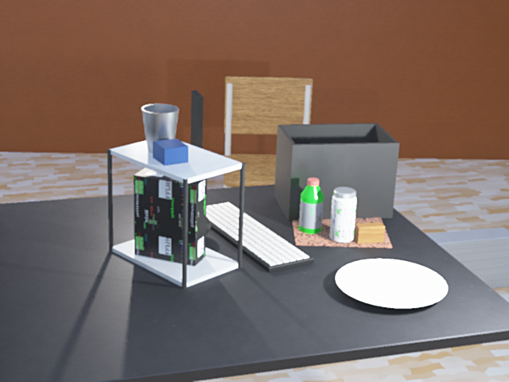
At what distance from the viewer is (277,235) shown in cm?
241.3

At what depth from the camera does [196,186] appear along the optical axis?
2.16 meters

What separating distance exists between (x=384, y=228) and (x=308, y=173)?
0.858 ft

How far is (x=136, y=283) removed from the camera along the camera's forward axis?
2.16 m

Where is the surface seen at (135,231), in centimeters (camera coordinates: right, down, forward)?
(-29.1, 9.8, 226.1)

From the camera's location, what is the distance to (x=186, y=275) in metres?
2.13

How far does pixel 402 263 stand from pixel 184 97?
12.442ft

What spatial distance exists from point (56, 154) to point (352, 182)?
371.8 centimetres

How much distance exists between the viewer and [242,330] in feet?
6.44

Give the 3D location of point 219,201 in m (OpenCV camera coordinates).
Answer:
(-0.103, 0.031, 2.681)

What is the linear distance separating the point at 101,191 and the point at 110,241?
10.062 feet

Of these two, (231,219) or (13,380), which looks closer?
(13,380)

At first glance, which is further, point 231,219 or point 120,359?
point 231,219

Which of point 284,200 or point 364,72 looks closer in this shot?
point 284,200

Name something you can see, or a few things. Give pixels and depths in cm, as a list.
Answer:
- keyboard (255, 239): 238.8 cm
- cup (159, 122): 217.9 cm

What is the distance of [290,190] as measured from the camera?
2.53m

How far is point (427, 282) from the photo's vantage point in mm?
2198

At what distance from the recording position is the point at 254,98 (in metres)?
4.47
